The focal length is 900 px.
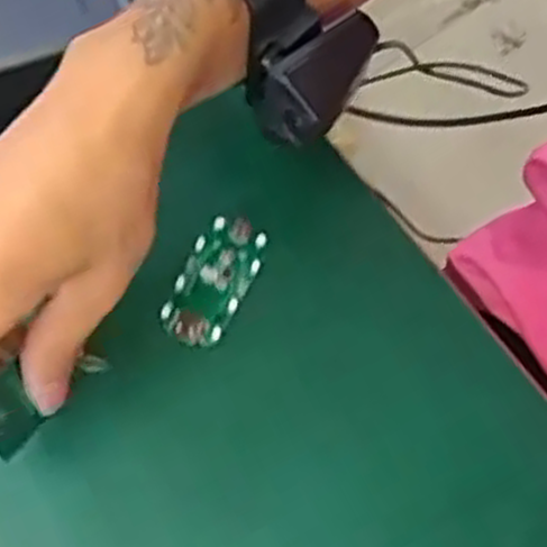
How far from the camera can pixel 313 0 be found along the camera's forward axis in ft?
1.303

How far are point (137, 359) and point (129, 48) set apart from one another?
0.436 feet

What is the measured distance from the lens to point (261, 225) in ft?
1.383

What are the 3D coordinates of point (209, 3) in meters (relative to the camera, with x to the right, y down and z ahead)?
(-0.024, -0.100, 0.347)

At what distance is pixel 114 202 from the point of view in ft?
1.049

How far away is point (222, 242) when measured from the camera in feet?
1.373

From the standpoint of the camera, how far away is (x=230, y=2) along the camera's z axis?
0.351 meters

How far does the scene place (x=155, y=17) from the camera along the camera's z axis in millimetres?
342

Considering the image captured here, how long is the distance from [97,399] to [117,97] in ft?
0.431

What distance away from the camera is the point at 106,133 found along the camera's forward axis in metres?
0.320

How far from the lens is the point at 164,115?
0.331 meters

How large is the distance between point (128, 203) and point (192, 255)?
0.093 metres

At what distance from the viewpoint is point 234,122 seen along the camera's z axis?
16.91 inches

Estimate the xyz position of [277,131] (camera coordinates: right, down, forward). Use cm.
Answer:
(0.2, -5.7, 37.1)

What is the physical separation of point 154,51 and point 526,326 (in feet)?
0.871

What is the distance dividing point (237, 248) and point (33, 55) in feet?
0.410

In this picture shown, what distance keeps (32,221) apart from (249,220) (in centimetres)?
13.6

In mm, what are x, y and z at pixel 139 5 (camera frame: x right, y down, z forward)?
(-51, -101, 351)
